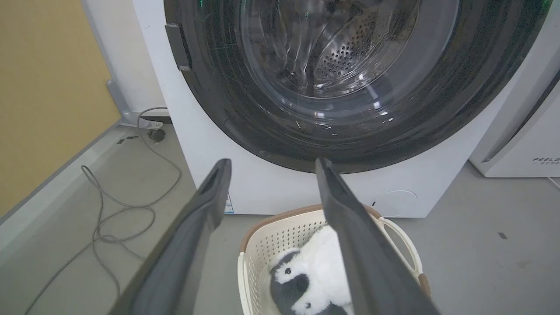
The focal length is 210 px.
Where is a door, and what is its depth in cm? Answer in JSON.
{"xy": [228, 100], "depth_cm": 34.8}
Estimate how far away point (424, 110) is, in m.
0.338
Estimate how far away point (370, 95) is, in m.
0.391
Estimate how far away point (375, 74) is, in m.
0.378
